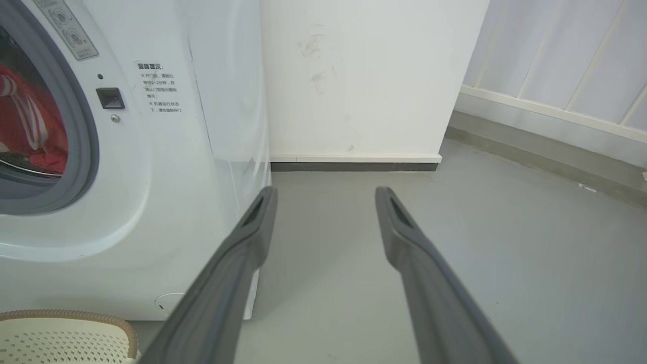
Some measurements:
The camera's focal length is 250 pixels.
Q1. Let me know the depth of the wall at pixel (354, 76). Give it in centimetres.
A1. Its depth is about 80.8 centimetres.

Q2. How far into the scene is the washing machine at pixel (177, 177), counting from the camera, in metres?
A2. Depth: 0.294 metres.

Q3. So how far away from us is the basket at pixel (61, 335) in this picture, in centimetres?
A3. Approximately 39.9 centimetres.

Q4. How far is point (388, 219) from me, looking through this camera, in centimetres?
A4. The depth is 9.3 centimetres.

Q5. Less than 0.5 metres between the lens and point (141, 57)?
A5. Yes

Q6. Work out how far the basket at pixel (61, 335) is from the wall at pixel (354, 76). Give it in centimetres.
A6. 92.1 centimetres

